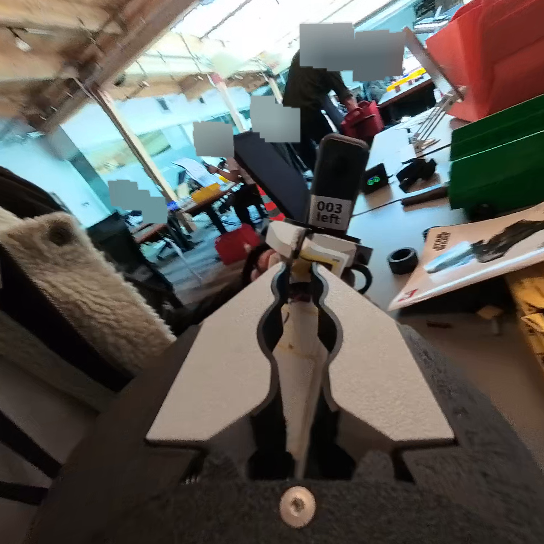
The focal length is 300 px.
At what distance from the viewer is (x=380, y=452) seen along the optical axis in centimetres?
5.5

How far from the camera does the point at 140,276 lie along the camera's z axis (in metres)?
2.182

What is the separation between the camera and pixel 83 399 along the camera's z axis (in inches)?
10.15

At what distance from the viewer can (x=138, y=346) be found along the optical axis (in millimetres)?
272

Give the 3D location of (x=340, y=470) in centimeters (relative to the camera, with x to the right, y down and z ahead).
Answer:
(5.3, 15.2, 21.5)

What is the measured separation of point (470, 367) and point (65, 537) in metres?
0.300

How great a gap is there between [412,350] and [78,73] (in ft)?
22.027

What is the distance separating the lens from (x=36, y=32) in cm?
451.4

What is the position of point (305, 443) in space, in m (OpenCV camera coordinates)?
(0.028, 0.136, 0.226)

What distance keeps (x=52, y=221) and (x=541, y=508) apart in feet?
1.001

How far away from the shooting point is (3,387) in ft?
0.741

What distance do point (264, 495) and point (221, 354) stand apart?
0.041 meters

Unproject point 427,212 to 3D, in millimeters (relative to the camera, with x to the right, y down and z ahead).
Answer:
(303, -113, 570)

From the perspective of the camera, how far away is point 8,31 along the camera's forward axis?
4.333m

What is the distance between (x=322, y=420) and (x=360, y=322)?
19.8 cm

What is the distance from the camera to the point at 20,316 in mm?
241

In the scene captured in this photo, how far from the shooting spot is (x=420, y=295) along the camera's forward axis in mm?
331
